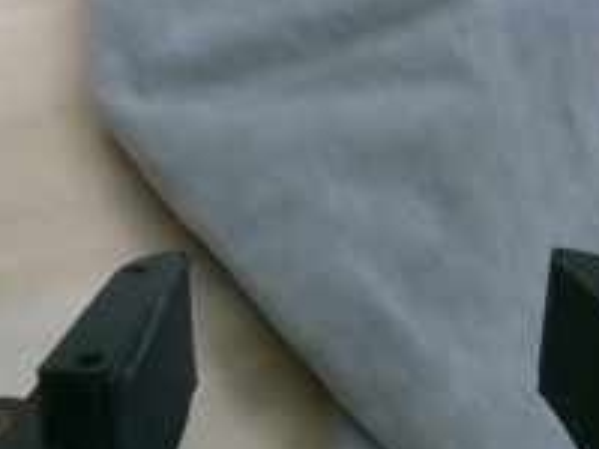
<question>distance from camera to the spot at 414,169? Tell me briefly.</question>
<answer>Roughly 6.6 inches.</answer>
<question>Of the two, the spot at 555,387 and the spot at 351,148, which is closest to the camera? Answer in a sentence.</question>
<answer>The spot at 555,387 sits closer.</answer>
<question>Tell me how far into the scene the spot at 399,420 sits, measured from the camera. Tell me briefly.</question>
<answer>5.4 inches or so.</answer>
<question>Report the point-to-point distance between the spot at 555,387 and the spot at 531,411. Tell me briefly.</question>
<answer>Roughly 2.0 inches.</answer>
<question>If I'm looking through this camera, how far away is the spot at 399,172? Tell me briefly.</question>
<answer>Looks like 6.6 inches.</answer>
